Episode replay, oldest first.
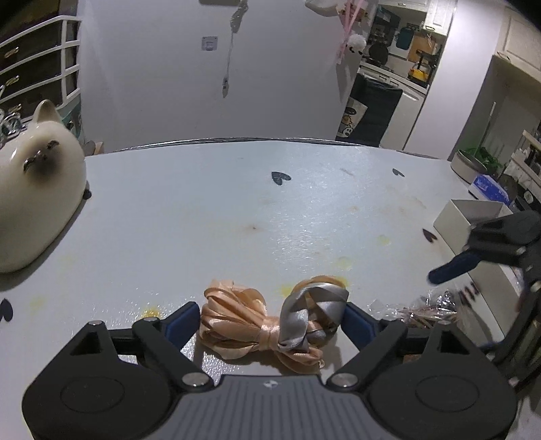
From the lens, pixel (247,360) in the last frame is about 162 mm away.
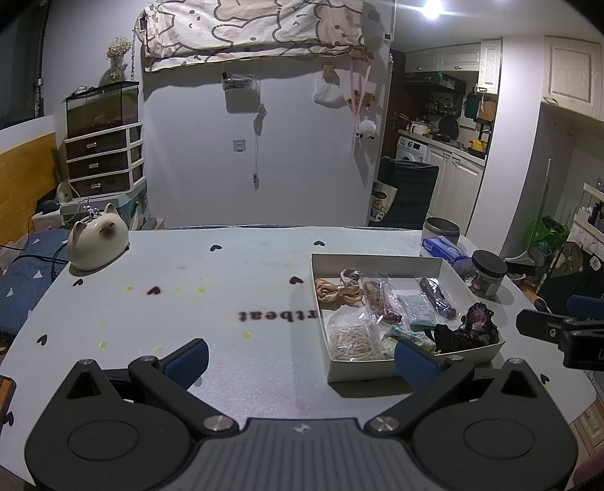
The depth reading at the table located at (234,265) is 614 mm.
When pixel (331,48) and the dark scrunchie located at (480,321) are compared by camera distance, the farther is pixel (331,48).
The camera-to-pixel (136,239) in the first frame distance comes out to 213 mm.
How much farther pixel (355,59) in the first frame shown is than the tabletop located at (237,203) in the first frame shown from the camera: 574 mm.
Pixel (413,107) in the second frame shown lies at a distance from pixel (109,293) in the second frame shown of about 3757 mm.
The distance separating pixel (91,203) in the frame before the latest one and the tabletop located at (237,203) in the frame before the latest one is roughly 172 mm.
